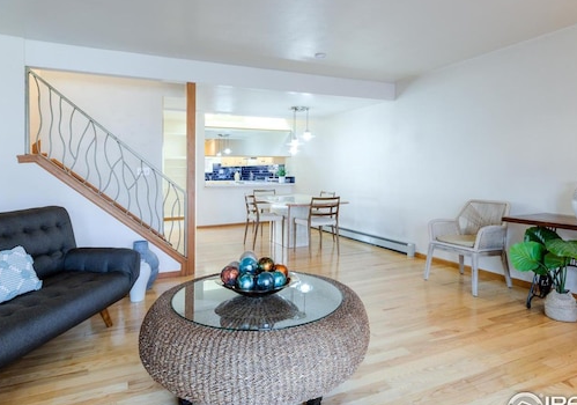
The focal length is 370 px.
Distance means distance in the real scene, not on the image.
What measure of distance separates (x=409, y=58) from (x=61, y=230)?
151 inches

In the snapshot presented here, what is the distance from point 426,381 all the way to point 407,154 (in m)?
3.73

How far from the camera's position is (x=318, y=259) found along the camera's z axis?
4929 mm

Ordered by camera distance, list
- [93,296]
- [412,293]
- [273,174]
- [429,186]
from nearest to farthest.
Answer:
1. [93,296]
2. [412,293]
3. [429,186]
4. [273,174]

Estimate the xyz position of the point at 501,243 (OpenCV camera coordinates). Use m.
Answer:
(2.06, 0.40, 3.64)

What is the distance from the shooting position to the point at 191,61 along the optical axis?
13.4 ft

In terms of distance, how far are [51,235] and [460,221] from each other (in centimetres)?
398

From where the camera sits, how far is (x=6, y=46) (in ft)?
11.0

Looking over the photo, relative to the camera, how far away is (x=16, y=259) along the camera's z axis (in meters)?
2.24

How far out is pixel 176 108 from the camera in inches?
227

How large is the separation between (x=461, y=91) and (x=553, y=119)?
110 cm

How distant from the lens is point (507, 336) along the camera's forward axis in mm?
2648

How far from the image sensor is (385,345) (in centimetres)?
248

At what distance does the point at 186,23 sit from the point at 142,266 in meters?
2.17

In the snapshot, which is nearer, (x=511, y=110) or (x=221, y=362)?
(x=221, y=362)

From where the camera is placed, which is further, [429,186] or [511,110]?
[429,186]

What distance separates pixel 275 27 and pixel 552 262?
2.94m

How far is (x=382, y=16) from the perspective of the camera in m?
3.01

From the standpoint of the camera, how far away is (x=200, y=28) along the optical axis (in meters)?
3.22

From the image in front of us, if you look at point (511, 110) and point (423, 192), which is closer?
point (511, 110)

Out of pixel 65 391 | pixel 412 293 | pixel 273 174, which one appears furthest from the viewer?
pixel 273 174

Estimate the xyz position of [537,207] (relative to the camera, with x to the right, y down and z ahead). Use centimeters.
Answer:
(243, 5, 369)

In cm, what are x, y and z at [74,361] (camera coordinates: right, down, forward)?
(-131, 97, 222)
